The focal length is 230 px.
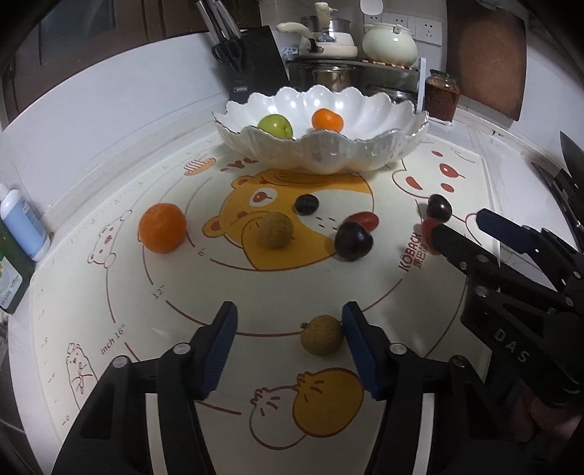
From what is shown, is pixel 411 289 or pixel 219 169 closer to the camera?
pixel 411 289

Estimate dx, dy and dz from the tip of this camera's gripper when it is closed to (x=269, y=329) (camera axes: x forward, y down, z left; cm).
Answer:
(0.1, 1.5, 1.2)

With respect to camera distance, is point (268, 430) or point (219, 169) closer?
point (268, 430)

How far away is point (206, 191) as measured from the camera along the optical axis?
24.2 cm

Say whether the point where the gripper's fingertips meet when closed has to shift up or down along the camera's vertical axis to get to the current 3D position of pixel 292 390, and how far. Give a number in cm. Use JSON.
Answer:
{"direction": "down", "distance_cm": 4.3}

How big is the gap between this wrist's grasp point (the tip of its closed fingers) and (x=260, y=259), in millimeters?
51

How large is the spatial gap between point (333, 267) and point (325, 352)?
0.065 m

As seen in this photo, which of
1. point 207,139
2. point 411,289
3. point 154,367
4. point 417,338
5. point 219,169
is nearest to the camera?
point 154,367

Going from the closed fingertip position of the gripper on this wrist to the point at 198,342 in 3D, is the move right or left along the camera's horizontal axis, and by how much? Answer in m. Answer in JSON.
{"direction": "left", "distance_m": 0.036}

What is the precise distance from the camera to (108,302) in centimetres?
14.9

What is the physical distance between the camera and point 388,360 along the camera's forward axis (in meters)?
0.070

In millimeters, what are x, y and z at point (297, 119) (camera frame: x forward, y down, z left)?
(343, -222, -15)

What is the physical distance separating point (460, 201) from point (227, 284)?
0.260m

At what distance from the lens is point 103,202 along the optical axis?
10.66 inches

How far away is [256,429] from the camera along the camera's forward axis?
91 mm

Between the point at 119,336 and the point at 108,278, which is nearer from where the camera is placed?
the point at 119,336

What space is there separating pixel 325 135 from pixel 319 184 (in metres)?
0.076

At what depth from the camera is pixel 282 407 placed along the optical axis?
3.90 inches

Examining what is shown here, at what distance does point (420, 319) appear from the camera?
0.124m

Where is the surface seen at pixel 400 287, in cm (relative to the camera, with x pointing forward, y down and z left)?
(14.2, 2.7, -7.8)

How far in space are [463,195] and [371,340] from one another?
0.244m

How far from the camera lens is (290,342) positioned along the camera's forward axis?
0.411ft

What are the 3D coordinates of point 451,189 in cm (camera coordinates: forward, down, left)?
(21.6, -7.2, -19.9)

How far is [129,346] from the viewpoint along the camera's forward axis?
0.124 metres

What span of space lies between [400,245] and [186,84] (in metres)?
0.536

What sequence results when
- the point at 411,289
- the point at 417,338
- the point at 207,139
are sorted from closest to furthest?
the point at 417,338 < the point at 411,289 < the point at 207,139

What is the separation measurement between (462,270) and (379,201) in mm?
123
